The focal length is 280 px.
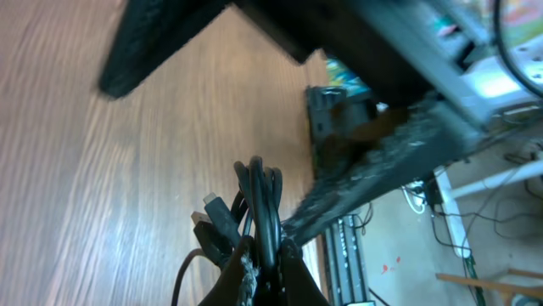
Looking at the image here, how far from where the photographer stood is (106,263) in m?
0.360

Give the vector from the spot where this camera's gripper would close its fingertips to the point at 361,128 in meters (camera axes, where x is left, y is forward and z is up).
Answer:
(-0.046, 0.042, 0.046)

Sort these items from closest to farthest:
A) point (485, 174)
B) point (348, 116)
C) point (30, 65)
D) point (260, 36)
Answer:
point (348, 116), point (30, 65), point (260, 36), point (485, 174)

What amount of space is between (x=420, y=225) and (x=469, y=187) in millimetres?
331

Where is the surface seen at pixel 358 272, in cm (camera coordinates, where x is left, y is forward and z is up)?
(-13.3, 42.3, -18.3)

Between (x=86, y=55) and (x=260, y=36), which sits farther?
(x=260, y=36)

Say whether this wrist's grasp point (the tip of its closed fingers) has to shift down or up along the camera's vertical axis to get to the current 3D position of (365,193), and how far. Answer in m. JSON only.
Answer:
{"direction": "up", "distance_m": 0.019}

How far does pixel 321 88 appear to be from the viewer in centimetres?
54.1

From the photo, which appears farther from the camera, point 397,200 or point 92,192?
point 397,200

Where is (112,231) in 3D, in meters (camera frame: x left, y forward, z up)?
(0.220, 0.376, -0.107)

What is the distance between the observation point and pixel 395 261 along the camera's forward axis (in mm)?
1351

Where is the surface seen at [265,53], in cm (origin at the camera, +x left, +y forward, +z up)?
(1.5, 56.7, 20.6)

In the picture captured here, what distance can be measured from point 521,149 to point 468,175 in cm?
59.8

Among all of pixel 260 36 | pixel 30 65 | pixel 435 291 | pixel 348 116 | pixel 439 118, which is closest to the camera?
pixel 439 118

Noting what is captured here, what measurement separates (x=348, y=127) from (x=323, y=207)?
264 mm

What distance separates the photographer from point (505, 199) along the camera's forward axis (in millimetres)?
1688

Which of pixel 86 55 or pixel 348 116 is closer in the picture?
pixel 348 116

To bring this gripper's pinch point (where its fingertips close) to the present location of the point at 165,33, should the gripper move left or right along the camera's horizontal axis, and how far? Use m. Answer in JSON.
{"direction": "left", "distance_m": 0.044}

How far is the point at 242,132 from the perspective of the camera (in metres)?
0.485

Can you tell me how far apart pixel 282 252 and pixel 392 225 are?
1.512 metres

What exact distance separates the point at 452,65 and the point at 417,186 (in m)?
1.661

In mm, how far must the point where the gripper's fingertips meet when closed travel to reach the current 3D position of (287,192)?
372

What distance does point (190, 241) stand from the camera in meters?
0.397

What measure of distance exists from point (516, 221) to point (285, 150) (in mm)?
1906

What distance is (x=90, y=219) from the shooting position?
0.375m

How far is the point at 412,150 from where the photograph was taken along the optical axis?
9.1 cm

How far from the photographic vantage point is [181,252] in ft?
1.274
